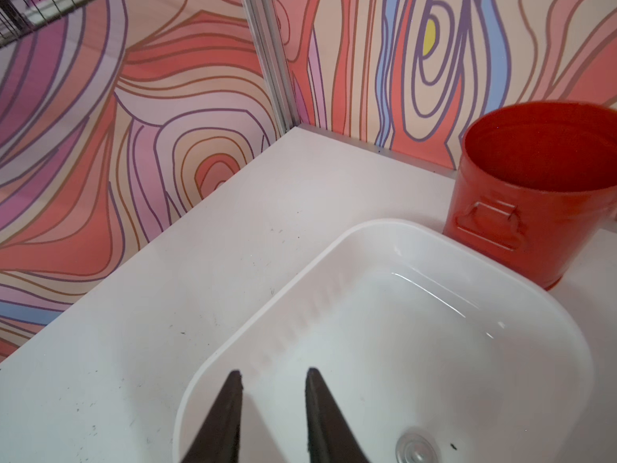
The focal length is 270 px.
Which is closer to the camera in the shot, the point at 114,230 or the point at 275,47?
the point at 114,230

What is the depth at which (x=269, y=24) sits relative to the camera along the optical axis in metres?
0.451

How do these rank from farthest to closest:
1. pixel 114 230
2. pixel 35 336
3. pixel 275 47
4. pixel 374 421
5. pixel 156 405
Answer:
pixel 275 47
pixel 114 230
pixel 35 336
pixel 156 405
pixel 374 421

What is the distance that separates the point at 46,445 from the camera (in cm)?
24.4

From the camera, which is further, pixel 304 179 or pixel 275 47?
pixel 275 47

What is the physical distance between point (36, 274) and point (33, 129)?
208mm

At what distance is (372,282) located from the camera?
0.285 m

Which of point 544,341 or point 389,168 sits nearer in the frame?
point 544,341

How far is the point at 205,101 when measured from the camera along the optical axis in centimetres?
44.3

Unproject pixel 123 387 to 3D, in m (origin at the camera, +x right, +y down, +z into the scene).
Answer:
(-0.203, 0.159, 0.268)

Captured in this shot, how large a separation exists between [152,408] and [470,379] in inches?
11.33

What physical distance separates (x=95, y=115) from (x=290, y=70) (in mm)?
336

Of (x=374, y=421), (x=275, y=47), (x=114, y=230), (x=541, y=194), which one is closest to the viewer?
(x=541, y=194)

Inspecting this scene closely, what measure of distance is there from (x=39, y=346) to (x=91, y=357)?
0.105 m

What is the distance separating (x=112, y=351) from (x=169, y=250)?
0.474 ft

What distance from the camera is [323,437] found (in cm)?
6.6

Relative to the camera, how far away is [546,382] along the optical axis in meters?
0.187

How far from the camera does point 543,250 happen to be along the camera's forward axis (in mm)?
210

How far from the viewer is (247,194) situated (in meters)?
0.430

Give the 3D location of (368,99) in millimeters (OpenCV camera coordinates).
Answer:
(89, -189, 423)

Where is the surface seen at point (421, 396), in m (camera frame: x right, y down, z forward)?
(0.085, 0.119, 0.219)

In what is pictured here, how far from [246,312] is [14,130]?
363mm

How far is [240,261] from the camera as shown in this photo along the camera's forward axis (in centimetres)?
34.5
